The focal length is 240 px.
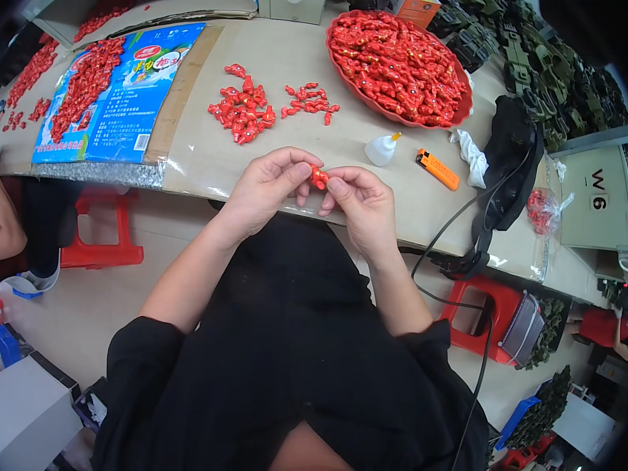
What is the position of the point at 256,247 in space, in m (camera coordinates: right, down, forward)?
(-0.106, 0.021, 0.435)

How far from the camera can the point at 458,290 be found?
0.98 meters

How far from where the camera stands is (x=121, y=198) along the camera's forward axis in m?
0.87

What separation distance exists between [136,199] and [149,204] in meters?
0.08

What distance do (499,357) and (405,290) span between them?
860 mm

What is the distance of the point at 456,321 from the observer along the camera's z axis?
102.1cm

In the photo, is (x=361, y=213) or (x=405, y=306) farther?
(x=405, y=306)

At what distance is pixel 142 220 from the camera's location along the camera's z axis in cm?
95.4

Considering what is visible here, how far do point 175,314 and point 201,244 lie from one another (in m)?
0.10

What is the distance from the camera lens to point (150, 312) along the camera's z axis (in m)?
0.24

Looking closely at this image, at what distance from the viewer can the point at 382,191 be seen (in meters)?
0.25

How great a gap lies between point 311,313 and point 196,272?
0.14 m

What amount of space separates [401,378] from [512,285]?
3.664 feet

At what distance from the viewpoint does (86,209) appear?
95.1cm

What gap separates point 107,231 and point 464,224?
1521mm

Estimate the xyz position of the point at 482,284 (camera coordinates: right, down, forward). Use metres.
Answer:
(0.808, 0.209, 0.921)

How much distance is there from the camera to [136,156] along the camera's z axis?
0.27 metres

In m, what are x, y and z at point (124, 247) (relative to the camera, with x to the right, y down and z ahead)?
(-0.866, 0.035, 0.858)

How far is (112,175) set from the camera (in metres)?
0.27
